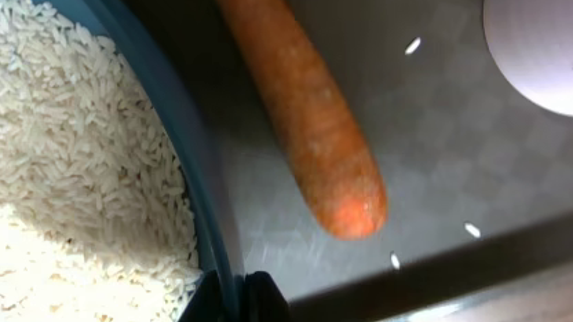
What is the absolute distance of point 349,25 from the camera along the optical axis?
17.4 centimetres

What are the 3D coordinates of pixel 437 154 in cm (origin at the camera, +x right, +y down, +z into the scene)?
(5.8, -0.3, 18.2)

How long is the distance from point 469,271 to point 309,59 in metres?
0.107

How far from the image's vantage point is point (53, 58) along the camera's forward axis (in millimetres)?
140

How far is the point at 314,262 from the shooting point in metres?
0.189

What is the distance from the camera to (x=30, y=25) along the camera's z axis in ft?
0.449

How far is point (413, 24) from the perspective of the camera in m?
0.174

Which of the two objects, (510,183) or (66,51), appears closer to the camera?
(66,51)

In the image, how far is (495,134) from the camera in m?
0.181

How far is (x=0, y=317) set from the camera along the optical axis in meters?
0.150

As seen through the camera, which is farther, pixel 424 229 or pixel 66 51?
pixel 424 229

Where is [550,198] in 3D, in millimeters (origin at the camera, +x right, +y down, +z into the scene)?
(100, 14, 185)

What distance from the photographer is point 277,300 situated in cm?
7.9

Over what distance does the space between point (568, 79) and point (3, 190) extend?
0.630 ft

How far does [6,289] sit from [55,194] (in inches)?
1.55

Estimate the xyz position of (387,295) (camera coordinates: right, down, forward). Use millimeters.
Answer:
(40, 54, 191)

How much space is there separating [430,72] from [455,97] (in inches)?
0.53

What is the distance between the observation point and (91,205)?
0.148m

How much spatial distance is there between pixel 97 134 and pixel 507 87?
15.2 cm

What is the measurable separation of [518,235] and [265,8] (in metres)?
0.131
